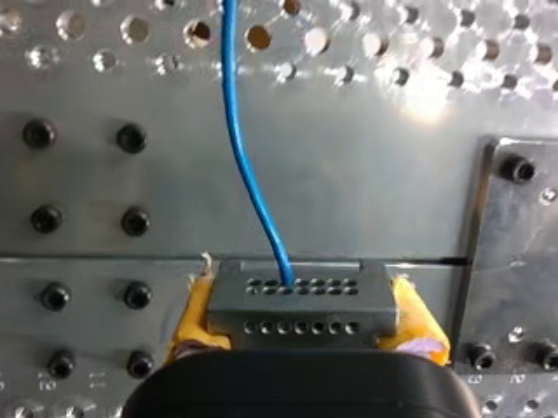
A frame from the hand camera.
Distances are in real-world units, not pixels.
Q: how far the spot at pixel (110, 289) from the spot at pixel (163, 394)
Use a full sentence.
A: Measured point to point, the spot at pixel (110, 289) and the spot at pixel (163, 394) are 13.4 centimetres apart.
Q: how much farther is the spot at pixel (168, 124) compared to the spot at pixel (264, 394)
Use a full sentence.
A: The depth gap between the spot at pixel (264, 394) and the farther spot at pixel (168, 124) is 10.9 centimetres.
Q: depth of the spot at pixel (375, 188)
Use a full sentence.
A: From the viewpoint of this photo, the spot at pixel (375, 188) is 19.8 centimetres away.
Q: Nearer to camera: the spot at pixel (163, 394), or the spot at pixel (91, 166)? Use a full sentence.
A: Between the spot at pixel (91, 166) and the spot at pixel (163, 394), the nearer to the camera turns out to be the spot at pixel (163, 394).
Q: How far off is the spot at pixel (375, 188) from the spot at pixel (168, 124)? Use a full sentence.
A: From the spot at pixel (168, 124) to the spot at pixel (375, 188) it is 7.9 centimetres.
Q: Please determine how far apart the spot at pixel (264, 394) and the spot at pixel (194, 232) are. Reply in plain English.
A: Straight-line distance, the spot at pixel (264, 394) to the spot at pixel (194, 232): 12.7 centimetres.
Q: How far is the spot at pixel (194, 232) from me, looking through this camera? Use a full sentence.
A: Measured from the camera, the spot at pixel (194, 232) is 19.8 centimetres away.
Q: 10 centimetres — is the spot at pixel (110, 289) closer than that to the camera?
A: No.
